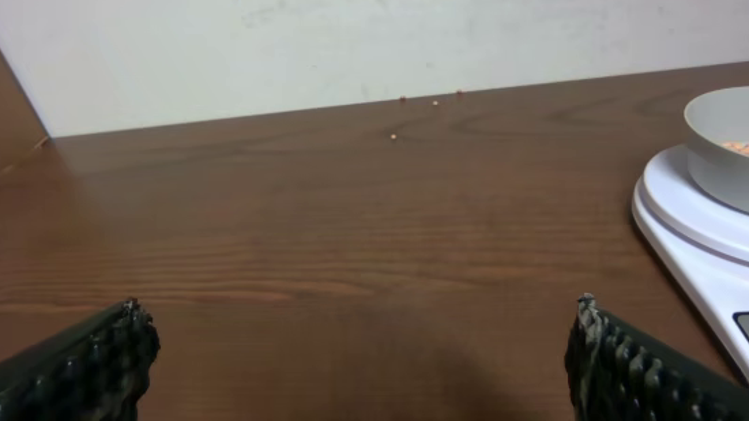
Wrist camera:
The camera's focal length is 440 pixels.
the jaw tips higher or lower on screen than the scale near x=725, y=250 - Lower
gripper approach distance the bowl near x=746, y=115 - 24 cm
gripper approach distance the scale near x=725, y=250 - 15 cm
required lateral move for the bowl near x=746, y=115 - Right
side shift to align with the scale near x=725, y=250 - Right 22 cm
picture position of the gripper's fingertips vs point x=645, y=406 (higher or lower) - Higher
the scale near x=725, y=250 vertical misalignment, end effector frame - Down 8 cm
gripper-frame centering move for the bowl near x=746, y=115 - Right 28 cm, down 3 cm
